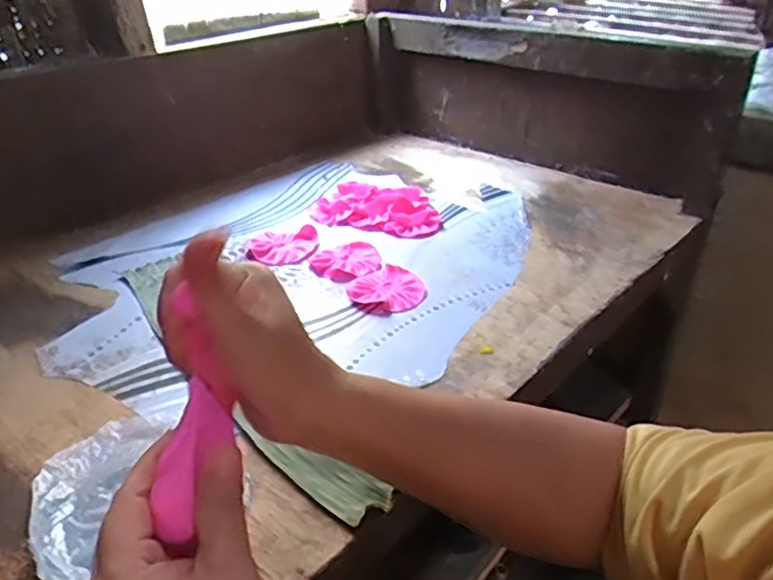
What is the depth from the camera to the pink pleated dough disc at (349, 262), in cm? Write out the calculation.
Edge pixels: (313, 272), (378, 253)
True span across the line of sight ≈ 7.1 cm
Span in pixels = √((378 − 313)² + (272 − 253)²) = 68 px
Focal length ≈ 620 px
Distance from the camera = focal length × true span / span in pixels = 620 × 7.1 / 68 = 64.7 cm
